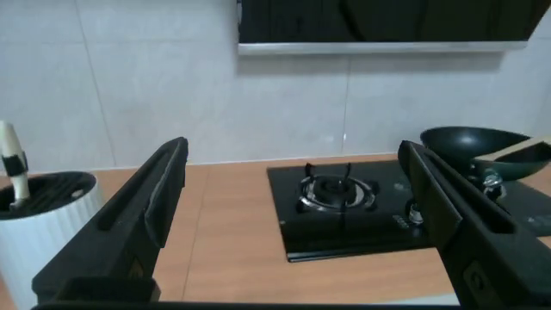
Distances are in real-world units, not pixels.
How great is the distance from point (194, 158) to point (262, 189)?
28.8cm

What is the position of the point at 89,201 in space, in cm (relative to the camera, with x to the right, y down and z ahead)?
(-27.7, 7.0, 42.4)

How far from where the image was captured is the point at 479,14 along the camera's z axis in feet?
2.725

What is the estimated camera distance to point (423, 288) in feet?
1.694

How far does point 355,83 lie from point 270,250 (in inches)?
25.33

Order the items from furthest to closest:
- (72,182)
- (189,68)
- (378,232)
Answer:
(189,68)
(378,232)
(72,182)

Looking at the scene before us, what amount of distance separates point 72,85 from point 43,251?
64.3cm

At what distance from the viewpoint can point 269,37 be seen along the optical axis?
2.588 feet

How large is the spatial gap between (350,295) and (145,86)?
2.611ft

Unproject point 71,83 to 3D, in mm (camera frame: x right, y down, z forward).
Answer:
(-602, -214, 836)

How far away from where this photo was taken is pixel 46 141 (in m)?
0.894

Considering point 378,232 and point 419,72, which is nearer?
point 378,232

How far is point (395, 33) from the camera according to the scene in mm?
830

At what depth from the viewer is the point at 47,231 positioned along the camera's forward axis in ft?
1.226

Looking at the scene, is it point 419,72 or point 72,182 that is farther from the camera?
point 419,72

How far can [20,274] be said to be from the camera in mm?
376

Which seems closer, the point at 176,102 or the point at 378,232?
the point at 378,232

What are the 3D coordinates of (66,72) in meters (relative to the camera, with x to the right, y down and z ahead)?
(-0.608, -0.241, 0.824)

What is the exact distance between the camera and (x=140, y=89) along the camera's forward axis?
870 mm

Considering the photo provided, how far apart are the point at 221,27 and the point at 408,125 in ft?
2.480

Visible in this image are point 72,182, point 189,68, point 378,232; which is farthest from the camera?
point 189,68

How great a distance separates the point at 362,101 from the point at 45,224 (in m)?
0.922

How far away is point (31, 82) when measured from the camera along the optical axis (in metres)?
0.821
